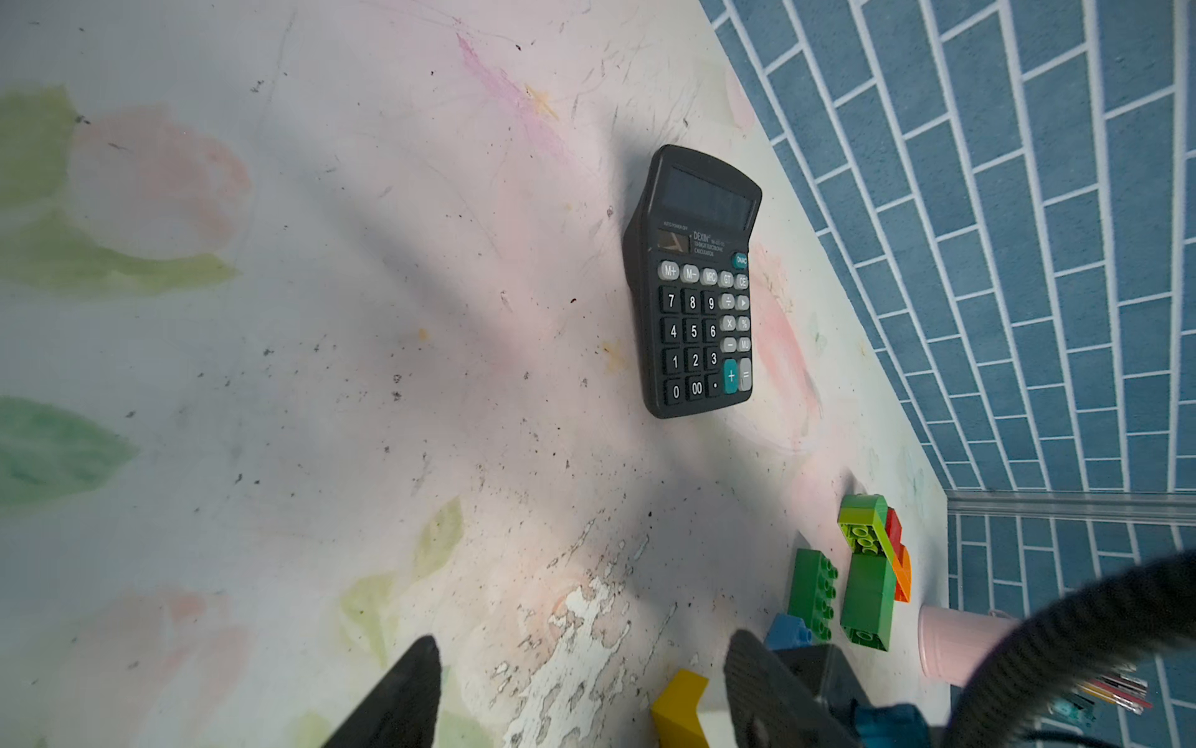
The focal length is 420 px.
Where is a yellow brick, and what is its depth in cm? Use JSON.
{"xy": [674, 710], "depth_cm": 23.1}
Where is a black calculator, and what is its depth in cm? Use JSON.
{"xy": [691, 222], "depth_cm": 25.9}
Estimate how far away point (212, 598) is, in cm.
12.4
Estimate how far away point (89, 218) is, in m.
0.117
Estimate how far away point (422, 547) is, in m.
0.165
